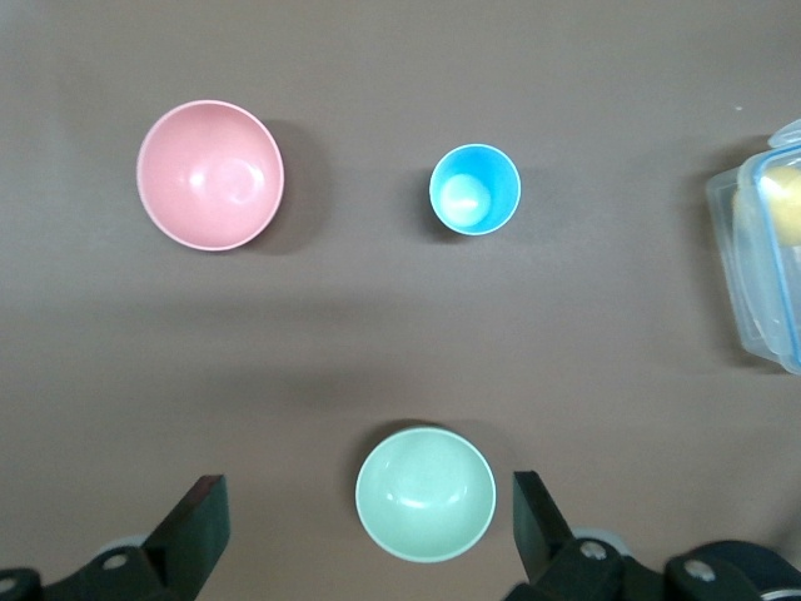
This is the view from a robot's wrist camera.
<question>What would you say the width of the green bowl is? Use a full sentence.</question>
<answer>The green bowl is approximately 13.8 cm in width.</answer>
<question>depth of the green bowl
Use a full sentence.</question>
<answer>The camera is separated from the green bowl by 50.9 cm.</answer>
